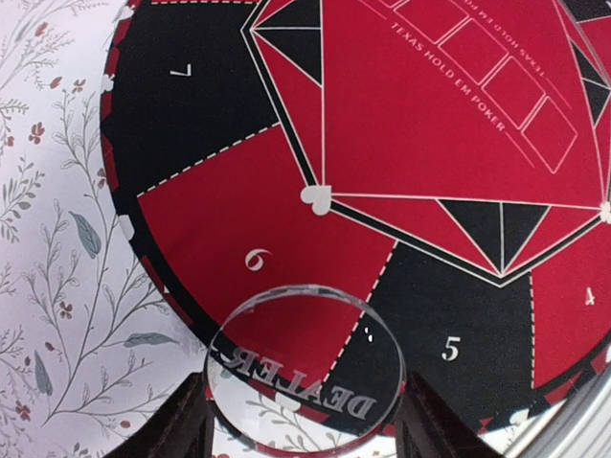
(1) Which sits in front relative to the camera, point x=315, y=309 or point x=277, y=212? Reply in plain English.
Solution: Closer: point x=315, y=309
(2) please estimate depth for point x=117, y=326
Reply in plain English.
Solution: It's about 6.3in away.
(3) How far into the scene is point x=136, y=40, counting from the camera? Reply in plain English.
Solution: Roughly 6.7in.
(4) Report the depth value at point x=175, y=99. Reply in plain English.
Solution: It's roughly 6.6in from the lens.
